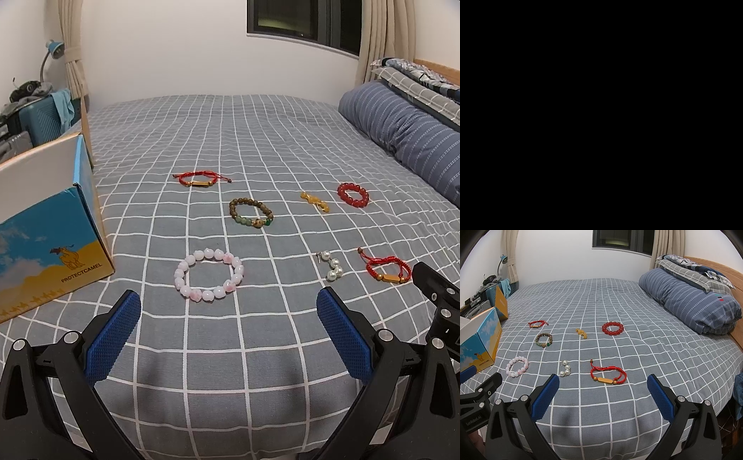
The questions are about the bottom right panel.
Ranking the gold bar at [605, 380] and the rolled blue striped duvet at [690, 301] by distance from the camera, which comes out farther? the rolled blue striped duvet
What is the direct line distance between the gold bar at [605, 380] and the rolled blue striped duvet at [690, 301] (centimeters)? 53.6 centimeters
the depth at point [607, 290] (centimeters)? 84.6 centimeters
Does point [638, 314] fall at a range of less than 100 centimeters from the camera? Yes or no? yes
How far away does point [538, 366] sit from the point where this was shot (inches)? 8.8 inches
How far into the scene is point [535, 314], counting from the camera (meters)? 0.447 meters
